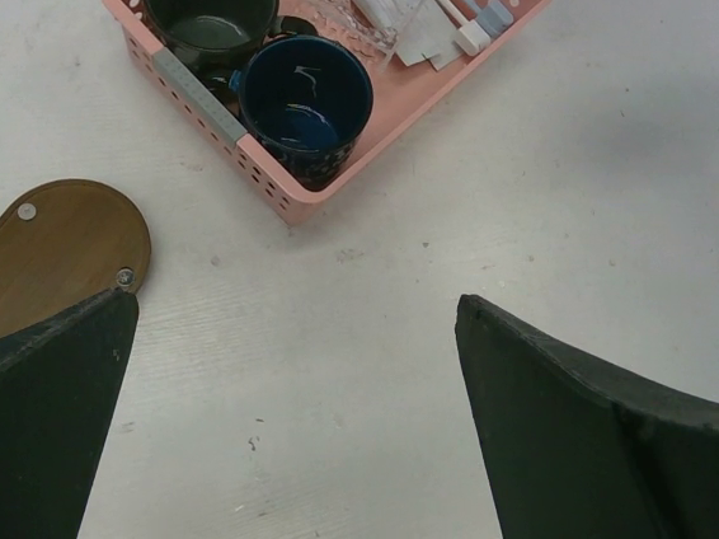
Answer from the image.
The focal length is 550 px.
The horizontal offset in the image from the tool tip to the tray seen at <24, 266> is 18.1 cm to the left.
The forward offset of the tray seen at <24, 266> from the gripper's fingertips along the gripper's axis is 12.6 cm.
